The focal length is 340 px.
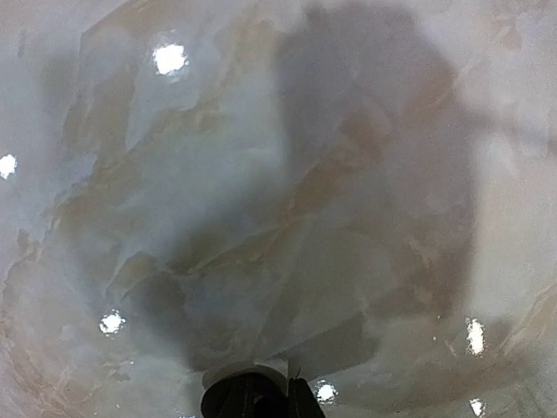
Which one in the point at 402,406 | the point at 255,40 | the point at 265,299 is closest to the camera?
the point at 255,40

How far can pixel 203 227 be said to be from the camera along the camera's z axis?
77 millimetres

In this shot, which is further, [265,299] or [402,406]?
[402,406]

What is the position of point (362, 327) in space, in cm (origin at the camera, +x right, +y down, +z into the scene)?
(2.4, 3.3, 9.0)

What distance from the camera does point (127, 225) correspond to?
0.251 feet

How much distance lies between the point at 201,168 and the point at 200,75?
0.066 feet

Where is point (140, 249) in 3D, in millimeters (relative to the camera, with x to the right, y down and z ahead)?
(-34, 10, 79)

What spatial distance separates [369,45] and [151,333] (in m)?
0.092

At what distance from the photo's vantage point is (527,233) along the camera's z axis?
0.083 metres

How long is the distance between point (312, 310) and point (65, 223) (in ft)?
0.225

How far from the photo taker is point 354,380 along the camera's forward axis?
0.323 ft

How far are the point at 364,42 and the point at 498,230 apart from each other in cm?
6.2

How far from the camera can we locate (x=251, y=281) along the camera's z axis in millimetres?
83

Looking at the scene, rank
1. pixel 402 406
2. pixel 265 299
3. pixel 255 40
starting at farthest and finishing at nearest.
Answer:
pixel 402 406 → pixel 265 299 → pixel 255 40

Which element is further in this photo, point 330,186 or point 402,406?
point 402,406

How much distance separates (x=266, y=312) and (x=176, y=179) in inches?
1.62

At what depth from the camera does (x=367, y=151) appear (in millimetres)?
73

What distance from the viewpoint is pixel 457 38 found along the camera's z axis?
2.52 inches

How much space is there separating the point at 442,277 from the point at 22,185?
0.115 metres

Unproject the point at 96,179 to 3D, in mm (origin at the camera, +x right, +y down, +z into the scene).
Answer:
(-43, -7, 72)

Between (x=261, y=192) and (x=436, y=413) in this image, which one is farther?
(x=436, y=413)

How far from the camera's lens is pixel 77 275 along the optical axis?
8.1 centimetres

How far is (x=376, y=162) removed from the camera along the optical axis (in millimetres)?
74
